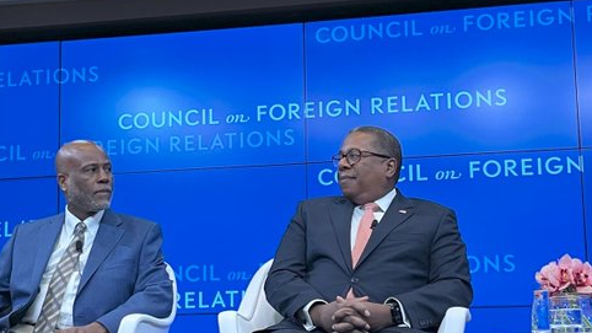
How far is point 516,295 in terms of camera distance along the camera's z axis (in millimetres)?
5134

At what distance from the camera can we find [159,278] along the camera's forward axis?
3.52 metres

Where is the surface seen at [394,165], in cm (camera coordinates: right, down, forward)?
(32, 0, 355)

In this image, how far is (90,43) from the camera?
5806 millimetres

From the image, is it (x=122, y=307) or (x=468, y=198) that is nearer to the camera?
(x=122, y=307)

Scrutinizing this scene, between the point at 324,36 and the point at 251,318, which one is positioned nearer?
the point at 251,318

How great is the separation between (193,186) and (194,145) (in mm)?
217

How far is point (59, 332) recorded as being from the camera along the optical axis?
3.16 metres

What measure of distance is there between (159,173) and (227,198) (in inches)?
15.5

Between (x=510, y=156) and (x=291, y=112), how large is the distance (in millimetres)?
1117

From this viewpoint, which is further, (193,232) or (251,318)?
(193,232)

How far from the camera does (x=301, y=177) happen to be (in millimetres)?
5430

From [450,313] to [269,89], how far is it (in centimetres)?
274

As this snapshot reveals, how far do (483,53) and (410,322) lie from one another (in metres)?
2.66

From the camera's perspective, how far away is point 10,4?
236 inches

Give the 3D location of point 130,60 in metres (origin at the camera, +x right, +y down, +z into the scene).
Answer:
(-0.88, -0.56, 5.75)

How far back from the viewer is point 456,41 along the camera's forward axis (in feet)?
18.0

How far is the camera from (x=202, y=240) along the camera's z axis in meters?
5.46

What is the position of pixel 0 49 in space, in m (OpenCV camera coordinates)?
(-1.62, -0.64, 5.90)

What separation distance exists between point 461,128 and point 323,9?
3.19 ft

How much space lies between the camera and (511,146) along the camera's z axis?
5330mm
